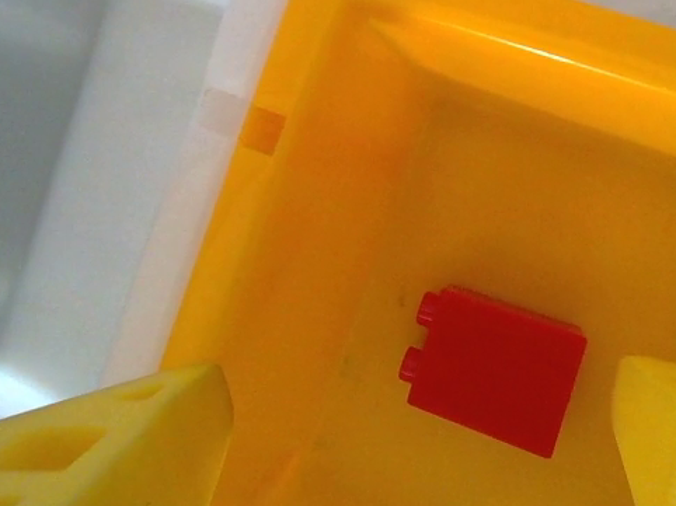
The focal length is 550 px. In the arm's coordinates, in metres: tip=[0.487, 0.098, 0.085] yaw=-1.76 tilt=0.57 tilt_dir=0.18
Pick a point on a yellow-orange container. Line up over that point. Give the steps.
Yellow-orange container: pixel (643, 182)
Where the gripper would land: (458, 330)
Offset right in the image ≈ 0.049 m
Offset up in the image ≈ 0.039 m
Image right, in the arm's axes = (cos(yaw), sin(yaw)) = (cos(-1.76), sin(-1.76)) = (-0.188, -0.982)
Image up, in the arm's axes = (-sin(yaw), cos(yaw)) = (0.982, -0.188)
Move = offset right × image right + offset up × image up = 0.049 × (-0.188, -0.982) + 0.039 × (0.982, -0.188) = (0.029, -0.055) m
Goal = tip + move = (0.487, 0.098) + (0.029, -0.055) = (0.516, 0.043) m
Distance to move = √(0.029² + (-0.055)²) = 0.062 m
Already lined up (within 0.02 m)? 0.062 ≥ 0.02, so no
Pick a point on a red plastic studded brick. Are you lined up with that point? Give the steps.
Red plastic studded brick: pixel (495, 365)
Where the gripper would land: (458, 330)
Offset right in the image ≈ 0.009 m
Offset up in the image ≈ -0.009 m
Image right, in the arm's axes = (cos(yaw), sin(yaw)) = (cos(-1.76), sin(-1.76)) = (-0.188, -0.982)
Image up, in the arm's axes = (-sin(yaw), cos(yaw)) = (0.982, -0.188)
Move = offset right × image right + offset up × image up = 0.009 × (-0.188, -0.982) + (-0.009) × (0.982, -0.188) = (-0.011, -0.007) m
Goal = tip + move = (0.487, 0.098) + (-0.011, -0.007) = (0.476, 0.091) m
Distance to move = √((-0.011)² + (-0.007)²) = 0.013 m
Lined up (within 0.02 m)? 0.013 < 0.02, so yes
